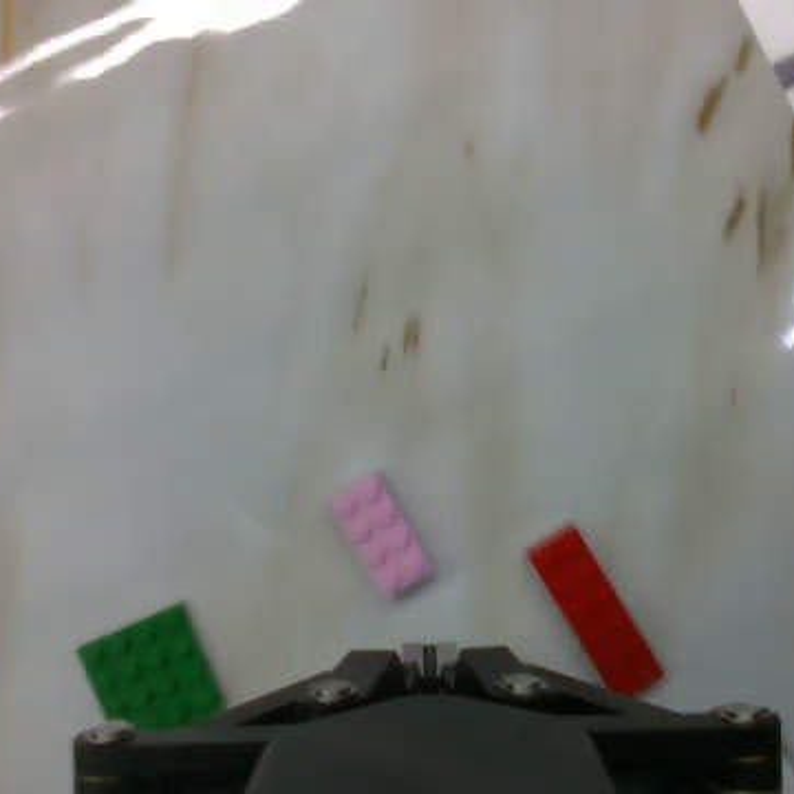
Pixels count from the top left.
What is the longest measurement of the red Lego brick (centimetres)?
5.1 cm.
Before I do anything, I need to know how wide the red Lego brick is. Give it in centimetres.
1.6 cm.
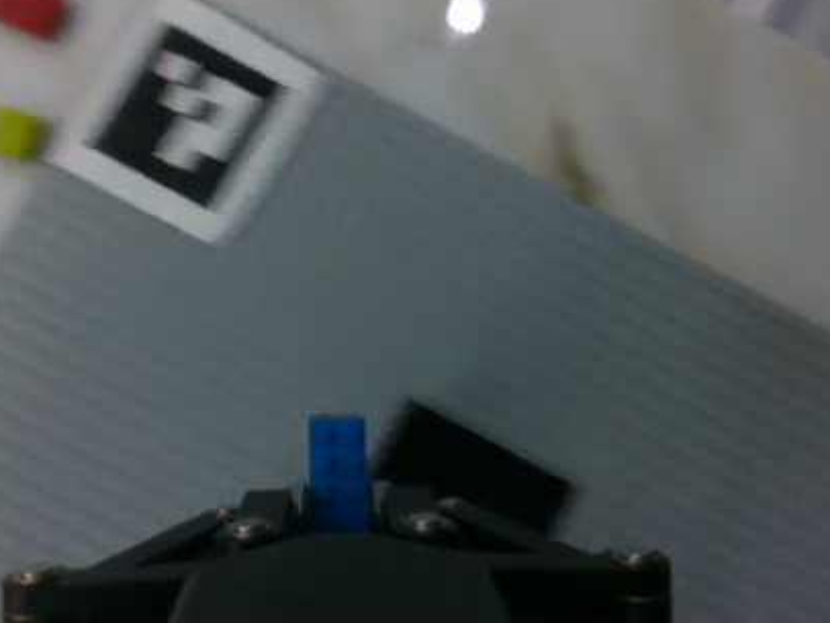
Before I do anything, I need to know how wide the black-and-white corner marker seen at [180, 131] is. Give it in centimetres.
6.5 cm.
